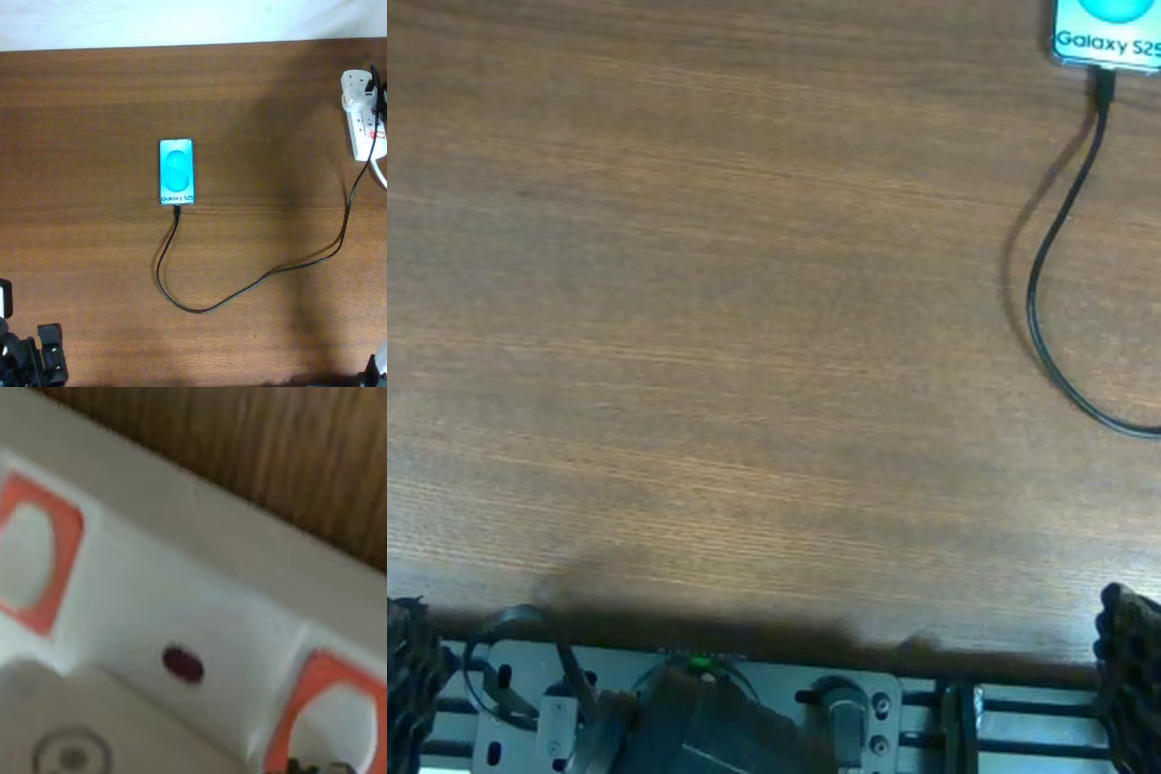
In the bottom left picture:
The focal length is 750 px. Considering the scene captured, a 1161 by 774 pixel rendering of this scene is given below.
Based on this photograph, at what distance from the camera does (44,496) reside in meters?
0.115

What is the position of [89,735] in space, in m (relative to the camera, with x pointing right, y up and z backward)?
(-0.013, -0.019, -0.097)

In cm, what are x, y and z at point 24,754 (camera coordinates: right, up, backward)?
(-2.0, -2.1, -9.5)

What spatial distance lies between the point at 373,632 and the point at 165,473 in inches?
1.66

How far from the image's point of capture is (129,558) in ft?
0.356

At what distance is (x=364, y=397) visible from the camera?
9.6 centimetres

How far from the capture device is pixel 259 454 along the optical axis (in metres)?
0.111

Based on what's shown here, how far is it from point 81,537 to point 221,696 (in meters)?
0.031

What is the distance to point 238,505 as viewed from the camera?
0.374 ft

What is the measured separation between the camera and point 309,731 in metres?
0.100

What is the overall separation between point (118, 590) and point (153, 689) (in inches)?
0.60

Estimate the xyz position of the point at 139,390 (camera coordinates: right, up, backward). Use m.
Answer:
(-0.008, 0.030, -0.119)

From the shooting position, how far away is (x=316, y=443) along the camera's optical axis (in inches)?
4.11

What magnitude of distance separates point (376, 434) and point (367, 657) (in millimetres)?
30

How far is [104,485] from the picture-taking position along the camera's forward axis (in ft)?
0.373

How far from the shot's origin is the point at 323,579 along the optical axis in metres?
0.104
